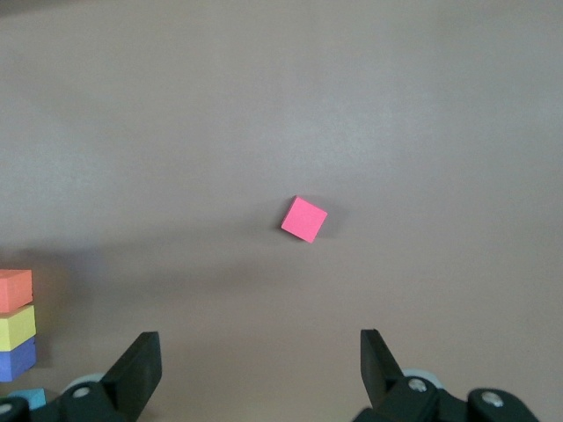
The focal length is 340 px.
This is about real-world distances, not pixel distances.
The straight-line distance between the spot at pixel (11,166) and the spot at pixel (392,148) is 70.8 cm.
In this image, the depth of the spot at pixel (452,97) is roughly 61.8 cm.
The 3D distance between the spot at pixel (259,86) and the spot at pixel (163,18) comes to 20.8 cm.
